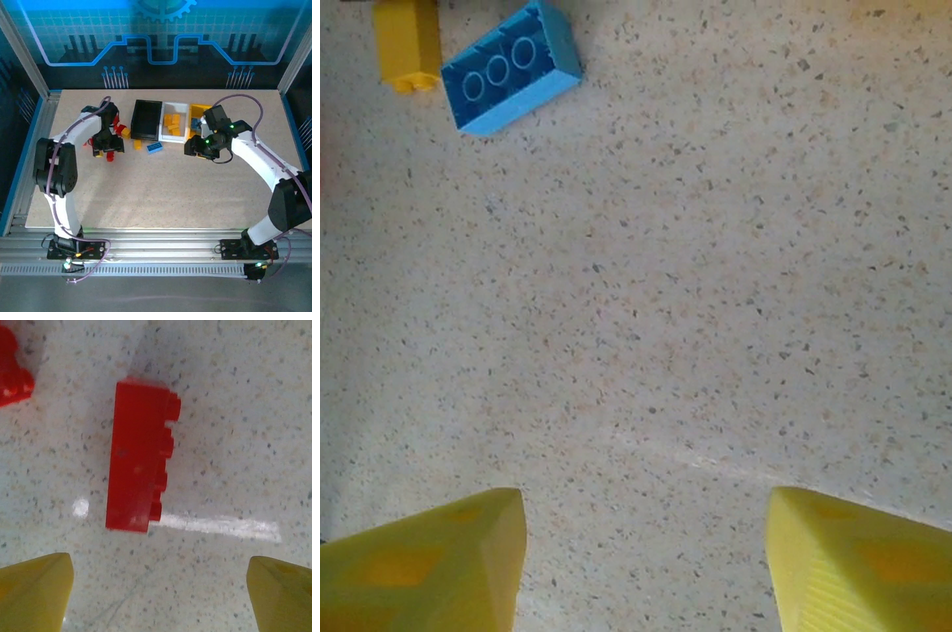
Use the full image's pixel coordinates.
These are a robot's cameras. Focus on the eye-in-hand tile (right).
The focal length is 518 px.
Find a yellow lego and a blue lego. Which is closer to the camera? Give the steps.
Yellow lego: pixel (407, 40), depth ≈ 26.1 cm
Blue lego: pixel (511, 66), depth ≈ 22.8 cm
Compare the depths: 22.8 < 26.1
Answer: blue lego
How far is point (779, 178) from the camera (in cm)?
20.5
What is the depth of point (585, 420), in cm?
27.3
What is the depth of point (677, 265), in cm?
23.2
